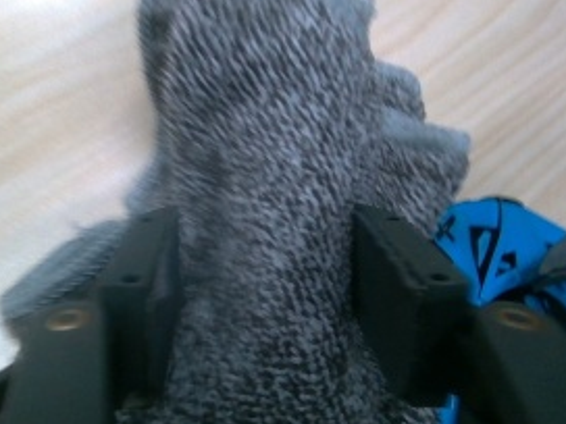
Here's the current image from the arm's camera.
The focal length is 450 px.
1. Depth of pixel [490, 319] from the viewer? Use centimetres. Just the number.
6.6
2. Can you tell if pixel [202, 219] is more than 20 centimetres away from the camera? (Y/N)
N
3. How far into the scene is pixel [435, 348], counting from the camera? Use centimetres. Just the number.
6.9
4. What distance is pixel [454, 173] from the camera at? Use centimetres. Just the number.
10.5
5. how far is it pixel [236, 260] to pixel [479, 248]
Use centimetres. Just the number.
8.3
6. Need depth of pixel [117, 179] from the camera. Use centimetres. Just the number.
13.5
